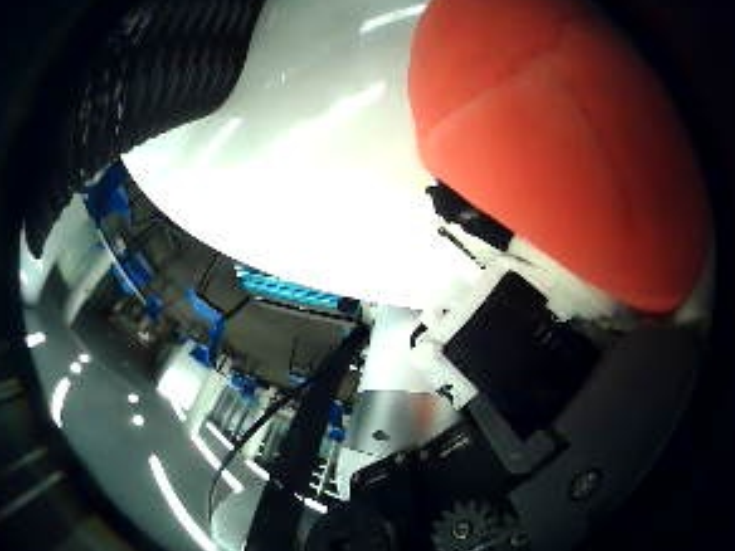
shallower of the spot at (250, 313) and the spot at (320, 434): The spot at (320, 434).
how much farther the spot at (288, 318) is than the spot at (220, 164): 1772 mm.
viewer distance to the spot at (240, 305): 1430 mm.
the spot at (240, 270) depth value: 283 mm.
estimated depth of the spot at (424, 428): 97 mm.
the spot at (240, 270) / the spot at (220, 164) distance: 224 mm.
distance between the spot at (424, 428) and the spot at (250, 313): 2415 mm.
